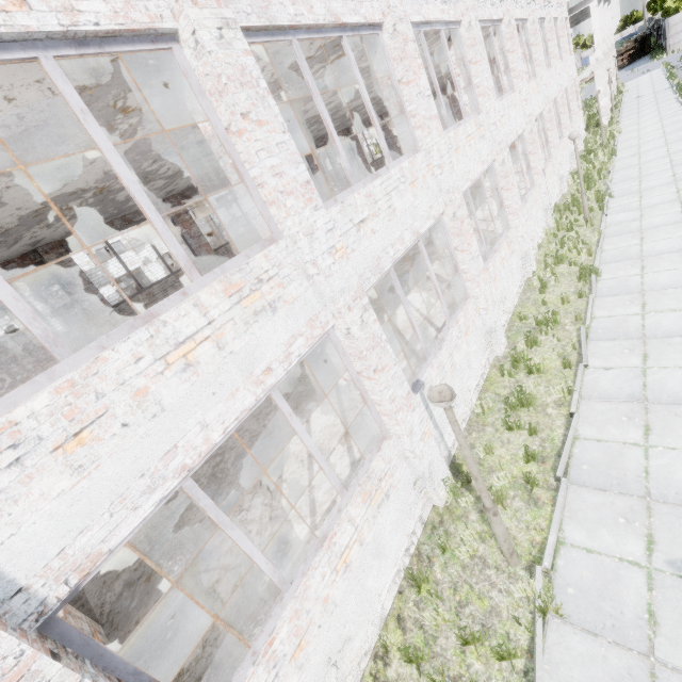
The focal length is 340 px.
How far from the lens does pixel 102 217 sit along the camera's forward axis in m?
10.8

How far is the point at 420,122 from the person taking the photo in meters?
6.77

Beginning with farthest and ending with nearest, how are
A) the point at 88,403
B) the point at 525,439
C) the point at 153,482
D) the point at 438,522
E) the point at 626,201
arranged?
the point at 626,201 > the point at 525,439 > the point at 438,522 > the point at 153,482 > the point at 88,403

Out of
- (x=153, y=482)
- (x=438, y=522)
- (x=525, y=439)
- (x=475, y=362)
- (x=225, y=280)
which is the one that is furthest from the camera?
(x=475, y=362)

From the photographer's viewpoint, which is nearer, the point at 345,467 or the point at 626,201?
the point at 345,467

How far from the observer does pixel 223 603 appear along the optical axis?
5227 mm

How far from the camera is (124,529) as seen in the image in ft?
9.15

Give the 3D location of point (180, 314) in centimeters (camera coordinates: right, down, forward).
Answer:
(-151, -25, 322)

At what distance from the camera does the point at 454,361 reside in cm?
737

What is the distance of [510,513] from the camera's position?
562 cm

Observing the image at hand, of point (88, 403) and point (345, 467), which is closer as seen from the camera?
point (88, 403)

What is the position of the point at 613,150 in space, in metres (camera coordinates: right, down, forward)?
(14.65, -10.23, 18.34)

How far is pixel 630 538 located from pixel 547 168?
15.8 metres

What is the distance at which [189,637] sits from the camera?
5012 mm

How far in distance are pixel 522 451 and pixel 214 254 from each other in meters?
13.0

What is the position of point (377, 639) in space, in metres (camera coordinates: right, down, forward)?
(0.54, 4.37, 4.98)

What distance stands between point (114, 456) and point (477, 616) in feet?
16.6

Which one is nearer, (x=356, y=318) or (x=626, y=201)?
(x=356, y=318)

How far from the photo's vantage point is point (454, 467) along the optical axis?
22.4 feet

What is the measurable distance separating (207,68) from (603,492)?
7653 millimetres

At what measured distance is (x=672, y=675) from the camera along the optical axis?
3559 mm

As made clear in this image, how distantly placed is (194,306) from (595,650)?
5.90 metres

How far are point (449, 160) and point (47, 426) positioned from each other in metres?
7.95
